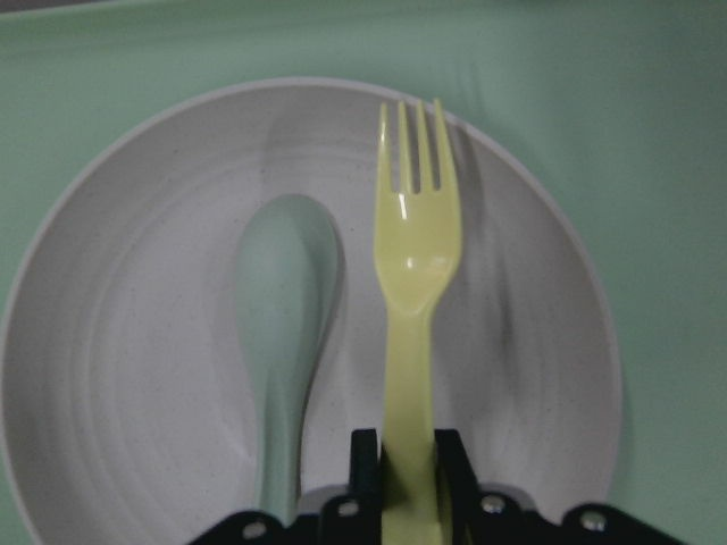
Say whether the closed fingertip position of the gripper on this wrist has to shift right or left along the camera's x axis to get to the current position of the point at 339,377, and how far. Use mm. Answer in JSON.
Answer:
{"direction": "left", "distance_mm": 21}

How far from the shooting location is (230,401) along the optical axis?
18.9 cm

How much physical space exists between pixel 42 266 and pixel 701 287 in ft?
0.740

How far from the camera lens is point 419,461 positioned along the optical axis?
0.466 feet

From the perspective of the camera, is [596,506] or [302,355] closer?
[596,506]

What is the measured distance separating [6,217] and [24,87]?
0.049 metres

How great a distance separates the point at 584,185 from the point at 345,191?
8.5cm

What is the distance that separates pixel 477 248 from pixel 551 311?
0.032 metres

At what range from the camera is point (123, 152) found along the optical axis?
0.547 ft

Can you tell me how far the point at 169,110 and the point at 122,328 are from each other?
7.9 cm

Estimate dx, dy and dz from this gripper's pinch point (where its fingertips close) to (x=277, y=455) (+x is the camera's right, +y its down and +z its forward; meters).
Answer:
(-0.044, 0.007, 0.029)

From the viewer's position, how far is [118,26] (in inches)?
7.70

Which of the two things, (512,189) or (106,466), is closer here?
(512,189)

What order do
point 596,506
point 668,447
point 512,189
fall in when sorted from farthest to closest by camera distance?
point 668,447, point 512,189, point 596,506

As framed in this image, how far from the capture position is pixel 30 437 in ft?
0.590

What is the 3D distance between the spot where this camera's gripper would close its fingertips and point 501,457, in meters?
0.045

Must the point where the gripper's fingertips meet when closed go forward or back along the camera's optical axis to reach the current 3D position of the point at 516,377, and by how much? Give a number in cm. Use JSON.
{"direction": "forward", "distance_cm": 2.2}

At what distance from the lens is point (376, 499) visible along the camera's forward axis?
11.9cm

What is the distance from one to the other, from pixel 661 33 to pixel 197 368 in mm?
205

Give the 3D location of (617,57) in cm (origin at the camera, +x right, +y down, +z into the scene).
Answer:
(9.0, -7.8, 18.8)

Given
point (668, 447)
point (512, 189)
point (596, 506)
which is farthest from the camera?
point (668, 447)

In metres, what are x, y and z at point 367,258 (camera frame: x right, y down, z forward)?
(0.001, -0.006, 0.187)

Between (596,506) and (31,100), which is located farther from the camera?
(31,100)

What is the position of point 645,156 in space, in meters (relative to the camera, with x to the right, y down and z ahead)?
(0.100, -0.042, 0.187)

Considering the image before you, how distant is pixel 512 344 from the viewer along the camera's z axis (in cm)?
18.1

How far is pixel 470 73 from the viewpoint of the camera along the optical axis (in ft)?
0.624

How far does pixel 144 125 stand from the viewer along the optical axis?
16.5 cm
